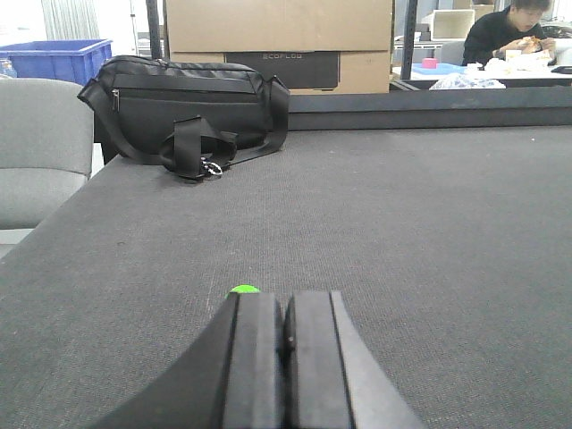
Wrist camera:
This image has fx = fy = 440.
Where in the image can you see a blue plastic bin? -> column 59, row 58
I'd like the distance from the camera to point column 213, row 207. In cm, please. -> Roughly 56.6 cm
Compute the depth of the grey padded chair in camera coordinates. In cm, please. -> Roughly 114.1 cm
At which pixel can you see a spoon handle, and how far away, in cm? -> Spoon handle not found
